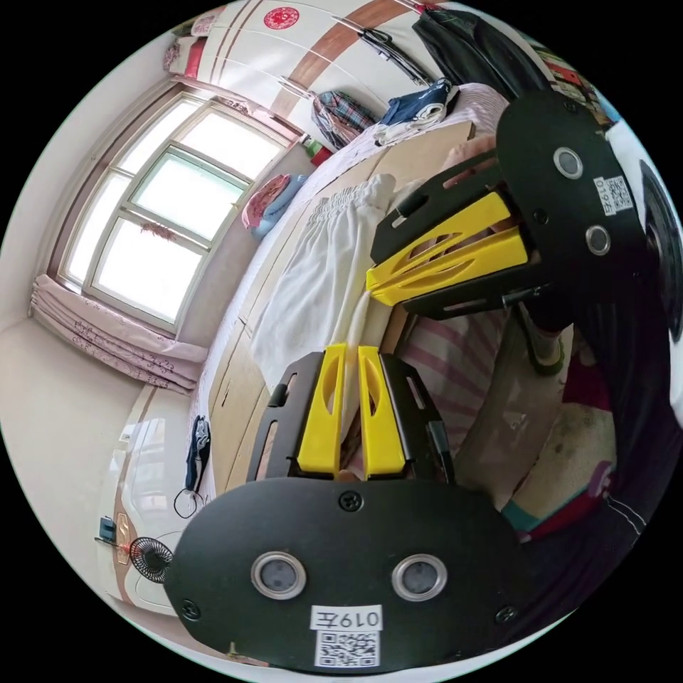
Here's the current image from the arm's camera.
Q: Along the viewing direction, how far away is the spot at pixel column 365, row 266?
A: 24 cm
Q: Which is further into the scene, the spot at pixel column 223, row 282 or the spot at pixel column 383, row 341?
A: the spot at pixel column 223, row 282
Q: Can you tell if the spot at pixel column 406, row 181 is closer to the camera than the spot at pixel column 214, row 331? (Y/N)
A: Y
